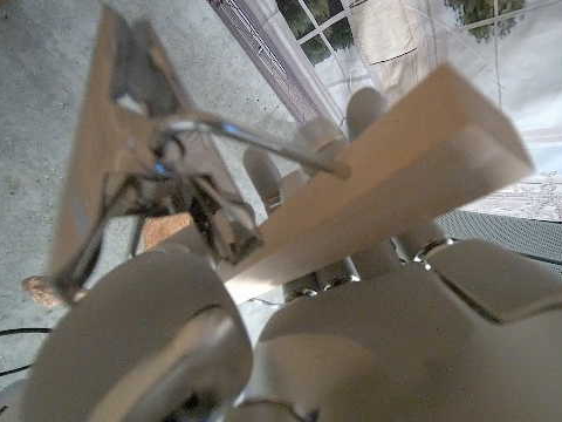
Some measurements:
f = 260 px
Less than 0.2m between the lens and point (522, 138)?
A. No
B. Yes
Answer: A
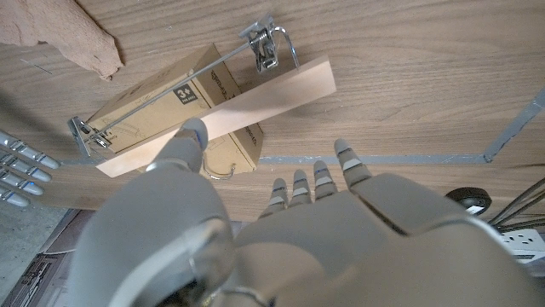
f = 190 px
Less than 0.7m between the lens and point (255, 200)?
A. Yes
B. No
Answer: A
